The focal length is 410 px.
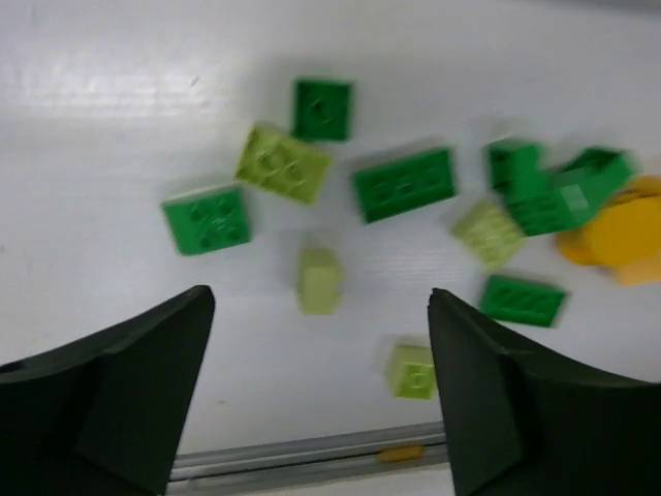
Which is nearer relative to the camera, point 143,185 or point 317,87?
point 317,87

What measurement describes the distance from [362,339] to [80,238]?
19.3 centimetres

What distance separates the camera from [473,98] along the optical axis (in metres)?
0.246

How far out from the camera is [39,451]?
0.217ft

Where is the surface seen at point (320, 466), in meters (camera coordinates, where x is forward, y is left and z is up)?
(0.332, 0.008, -0.177)

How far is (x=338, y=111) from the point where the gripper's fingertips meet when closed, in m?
0.113

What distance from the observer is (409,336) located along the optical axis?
300 mm

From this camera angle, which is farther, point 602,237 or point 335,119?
point 602,237

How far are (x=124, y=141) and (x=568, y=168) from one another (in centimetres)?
27.8

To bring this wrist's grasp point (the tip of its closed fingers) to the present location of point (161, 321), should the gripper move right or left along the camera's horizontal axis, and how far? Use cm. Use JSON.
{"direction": "left", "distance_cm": 3.9}

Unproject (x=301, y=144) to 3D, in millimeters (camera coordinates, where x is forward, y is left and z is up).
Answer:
(217, 16, 58)

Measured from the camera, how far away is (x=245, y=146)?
0.694 ft

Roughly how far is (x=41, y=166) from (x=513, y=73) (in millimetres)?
278

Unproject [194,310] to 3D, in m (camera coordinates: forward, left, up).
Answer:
(0.132, 0.044, -0.019)

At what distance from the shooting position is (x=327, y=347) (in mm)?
292

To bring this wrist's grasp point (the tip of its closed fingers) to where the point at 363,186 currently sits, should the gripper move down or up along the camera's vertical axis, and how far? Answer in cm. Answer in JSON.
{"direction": "up", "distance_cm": 5.6}

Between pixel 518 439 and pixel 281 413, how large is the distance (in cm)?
26.1

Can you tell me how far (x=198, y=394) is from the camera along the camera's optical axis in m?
0.288

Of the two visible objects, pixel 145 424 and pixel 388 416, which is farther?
pixel 388 416

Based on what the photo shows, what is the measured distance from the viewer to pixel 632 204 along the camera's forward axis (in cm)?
25.6

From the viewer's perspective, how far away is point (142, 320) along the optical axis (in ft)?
0.354

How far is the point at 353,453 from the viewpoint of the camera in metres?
0.334

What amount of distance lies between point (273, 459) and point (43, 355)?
27.5 centimetres

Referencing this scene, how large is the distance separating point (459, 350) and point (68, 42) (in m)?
0.232

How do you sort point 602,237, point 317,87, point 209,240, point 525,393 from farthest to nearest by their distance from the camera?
point 602,237 → point 209,240 → point 317,87 → point 525,393

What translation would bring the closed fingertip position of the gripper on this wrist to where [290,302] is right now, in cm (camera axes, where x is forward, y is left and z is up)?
(12.5, 2.1, -1.7)

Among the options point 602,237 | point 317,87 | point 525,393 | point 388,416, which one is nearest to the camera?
point 525,393
